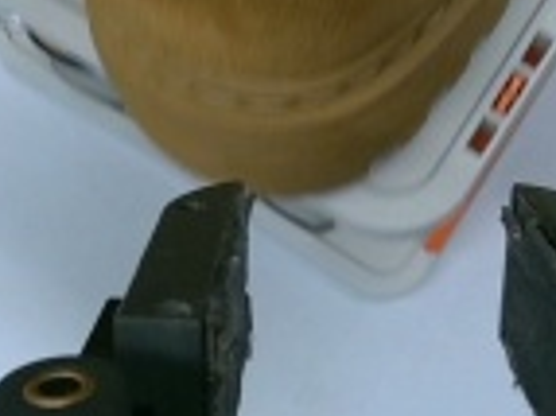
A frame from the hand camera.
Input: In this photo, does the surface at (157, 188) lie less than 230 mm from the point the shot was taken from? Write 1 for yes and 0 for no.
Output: 0
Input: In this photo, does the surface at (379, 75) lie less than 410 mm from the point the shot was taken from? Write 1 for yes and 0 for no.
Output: 1
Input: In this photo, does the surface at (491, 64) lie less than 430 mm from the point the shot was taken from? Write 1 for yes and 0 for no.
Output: 1
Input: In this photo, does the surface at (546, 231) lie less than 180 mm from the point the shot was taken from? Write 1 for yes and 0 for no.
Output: 1
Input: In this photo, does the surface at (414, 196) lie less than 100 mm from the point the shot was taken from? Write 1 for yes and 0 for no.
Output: 0
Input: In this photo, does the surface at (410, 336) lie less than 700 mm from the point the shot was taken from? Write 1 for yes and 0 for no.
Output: 1
